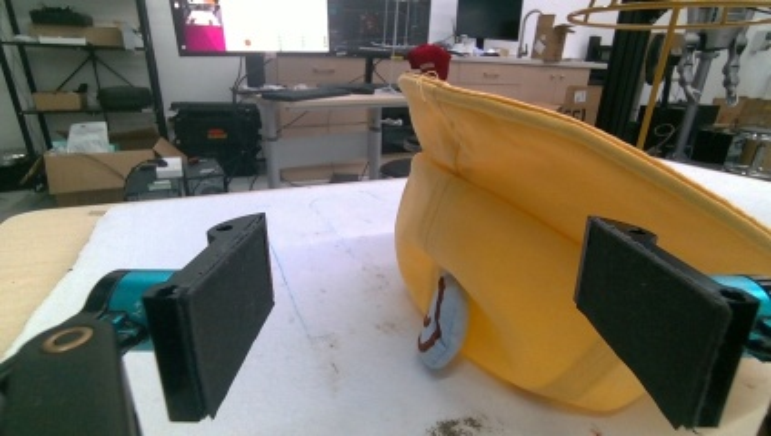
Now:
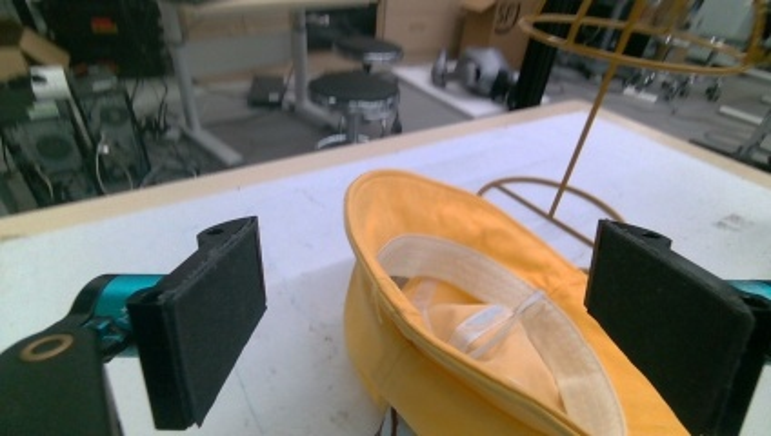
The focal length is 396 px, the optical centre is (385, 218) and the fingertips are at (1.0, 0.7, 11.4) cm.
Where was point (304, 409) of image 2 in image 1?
[351, 318]
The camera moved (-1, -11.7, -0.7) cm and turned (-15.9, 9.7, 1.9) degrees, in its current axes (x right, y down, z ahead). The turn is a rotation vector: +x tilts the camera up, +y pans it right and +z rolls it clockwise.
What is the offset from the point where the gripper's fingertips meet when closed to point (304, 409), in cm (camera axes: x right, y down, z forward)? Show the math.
Same point in image 1: (351, 318)
Lens distortion: small
Without the rotation = (351, 318) rotated by (15.9, -9.7, -1.9) degrees = (285, 209)
Parallax in y = 209 - 409 = -200 px
Pixels from centre = 209 - 218 = -9 px
Depth = (focal length × move down - pixels from centre × move ahead) / parallax = (396 × (-11.7) - (-9) × (-0.7)) / (-200) = (-4633.2 - 6.3) / (-200) = -4639.5 / (-200) = 23.2 cm
Right of the camera = (x - centre x) × depth / focal length = (304 - 385) × 23.2 / 396 = -4.7 cm
Down from the camera = (y - centre y) × depth / focal length = (409 - 218) × 23.2 / 396 = 11.2 cm
From the fingertips = (right, down, depth) - fingertips = (-4.7, 11.2, 23.2) - (1.0, 0.7, 11.4) = (-5.7, 10.5, 11.8) cm
Between the fingers? no
